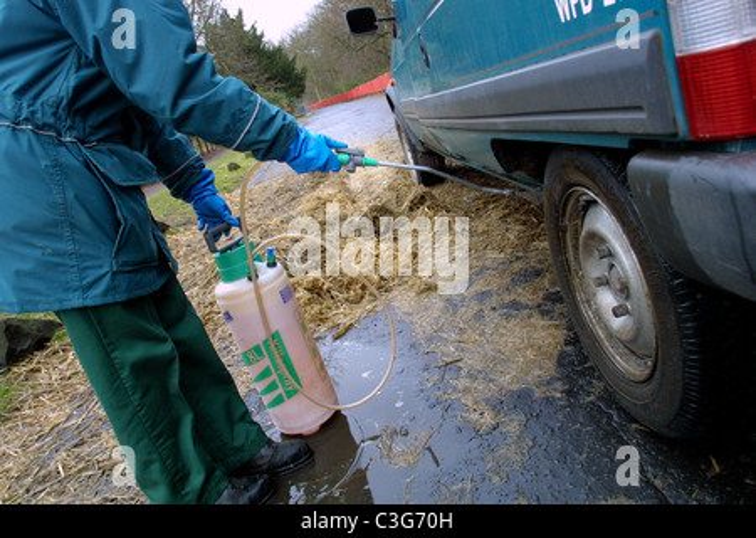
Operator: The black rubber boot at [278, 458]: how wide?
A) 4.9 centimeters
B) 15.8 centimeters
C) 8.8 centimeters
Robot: C
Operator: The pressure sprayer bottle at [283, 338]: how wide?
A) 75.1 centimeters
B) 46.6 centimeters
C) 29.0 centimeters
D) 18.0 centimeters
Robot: D
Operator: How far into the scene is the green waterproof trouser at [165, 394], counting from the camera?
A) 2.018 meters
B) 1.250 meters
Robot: B
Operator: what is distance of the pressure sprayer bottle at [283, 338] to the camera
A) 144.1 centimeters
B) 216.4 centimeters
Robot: A
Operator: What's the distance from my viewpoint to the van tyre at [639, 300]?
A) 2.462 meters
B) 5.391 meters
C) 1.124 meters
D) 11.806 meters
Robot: C
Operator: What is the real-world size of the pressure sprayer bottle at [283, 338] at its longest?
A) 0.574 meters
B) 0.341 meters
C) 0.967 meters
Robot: A
